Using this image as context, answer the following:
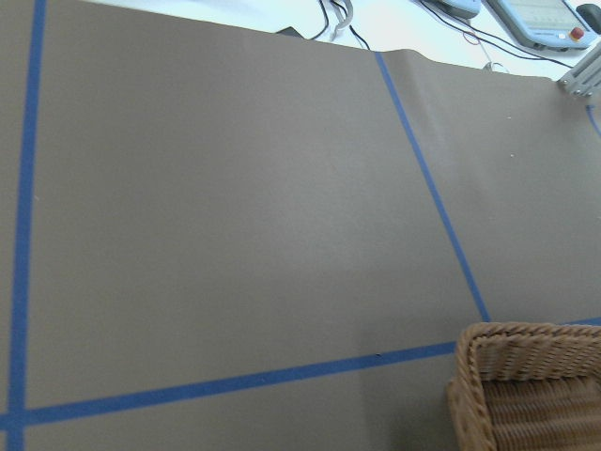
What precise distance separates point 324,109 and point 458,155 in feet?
0.60

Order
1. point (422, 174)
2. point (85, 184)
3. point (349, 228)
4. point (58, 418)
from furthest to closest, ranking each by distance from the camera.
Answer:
point (422, 174) → point (349, 228) → point (85, 184) → point (58, 418)

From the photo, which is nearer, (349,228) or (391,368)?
(391,368)

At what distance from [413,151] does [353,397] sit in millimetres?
301

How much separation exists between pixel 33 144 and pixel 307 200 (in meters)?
0.24

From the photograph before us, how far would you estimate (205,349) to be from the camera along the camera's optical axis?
33.0cm

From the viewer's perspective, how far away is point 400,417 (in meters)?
0.36

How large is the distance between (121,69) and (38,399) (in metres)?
0.31

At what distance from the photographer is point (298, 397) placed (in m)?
0.34

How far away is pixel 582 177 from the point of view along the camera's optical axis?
62.4 cm

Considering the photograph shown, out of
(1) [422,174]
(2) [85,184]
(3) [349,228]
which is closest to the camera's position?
(2) [85,184]

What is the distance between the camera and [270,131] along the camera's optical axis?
1.509 feet

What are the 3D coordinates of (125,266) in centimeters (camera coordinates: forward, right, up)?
(34.0, -13.6, -3.0)

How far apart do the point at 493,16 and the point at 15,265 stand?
1097 millimetres

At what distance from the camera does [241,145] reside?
437mm

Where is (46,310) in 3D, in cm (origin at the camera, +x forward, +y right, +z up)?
(30.6, -17.9, -5.9)

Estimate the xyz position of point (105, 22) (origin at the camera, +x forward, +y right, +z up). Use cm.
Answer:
(45.2, -20.3, 21.4)

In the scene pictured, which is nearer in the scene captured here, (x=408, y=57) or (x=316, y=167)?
(x=316, y=167)

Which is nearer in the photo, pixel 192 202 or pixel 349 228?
pixel 192 202

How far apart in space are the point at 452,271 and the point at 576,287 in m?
0.17

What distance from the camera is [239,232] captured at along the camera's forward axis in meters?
0.39

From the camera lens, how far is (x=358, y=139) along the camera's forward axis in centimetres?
50.0

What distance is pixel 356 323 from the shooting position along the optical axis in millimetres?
385
